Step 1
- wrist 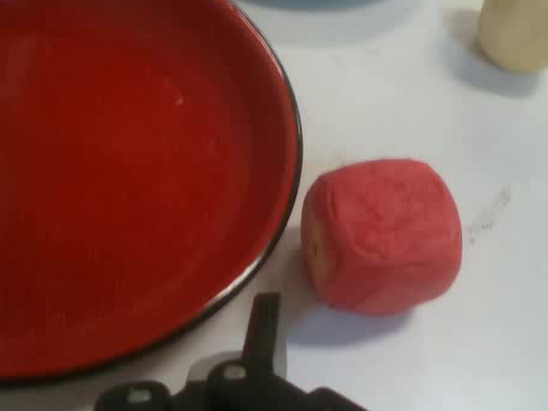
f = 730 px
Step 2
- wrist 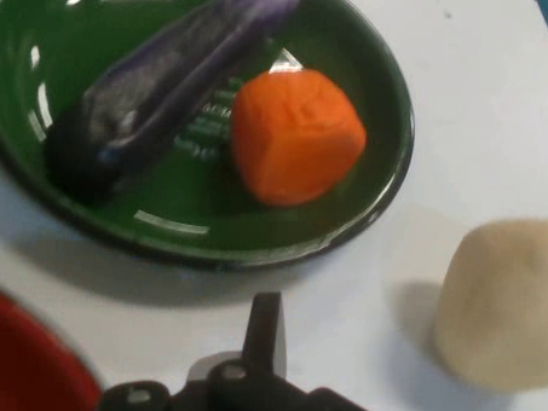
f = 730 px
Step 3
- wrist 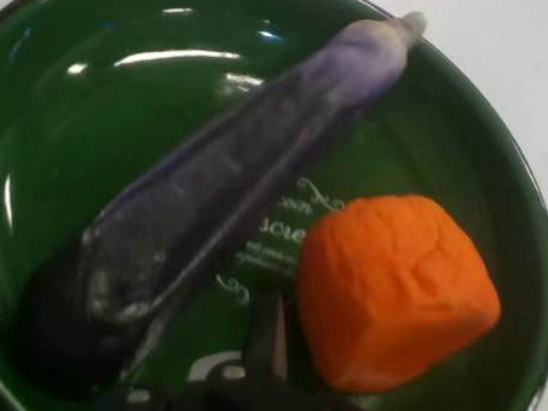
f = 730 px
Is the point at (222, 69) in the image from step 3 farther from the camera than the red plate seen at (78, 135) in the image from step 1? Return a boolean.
false
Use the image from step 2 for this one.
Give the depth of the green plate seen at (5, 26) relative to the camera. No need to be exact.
358 mm
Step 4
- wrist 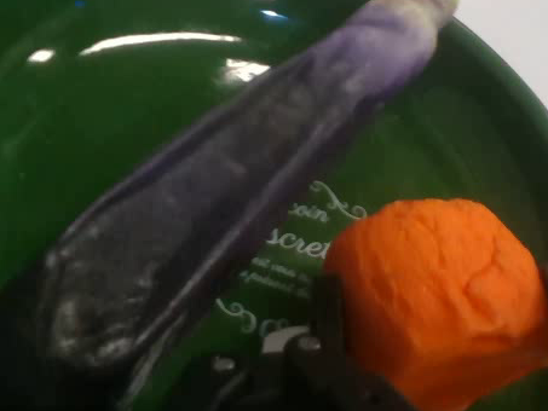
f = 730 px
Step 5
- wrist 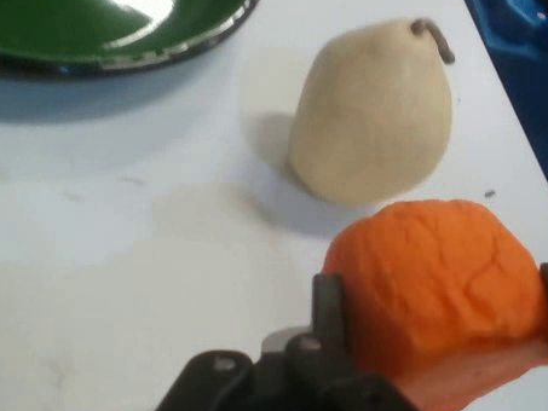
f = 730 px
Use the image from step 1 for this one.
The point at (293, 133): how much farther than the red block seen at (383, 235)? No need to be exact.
49 mm
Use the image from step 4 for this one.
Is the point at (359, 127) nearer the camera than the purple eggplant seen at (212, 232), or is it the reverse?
the purple eggplant seen at (212, 232)
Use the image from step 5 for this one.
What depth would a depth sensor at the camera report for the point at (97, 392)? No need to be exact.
258 mm
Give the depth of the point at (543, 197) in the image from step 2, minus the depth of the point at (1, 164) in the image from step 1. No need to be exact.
99 mm
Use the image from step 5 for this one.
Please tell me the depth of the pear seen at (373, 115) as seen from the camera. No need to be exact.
290 mm
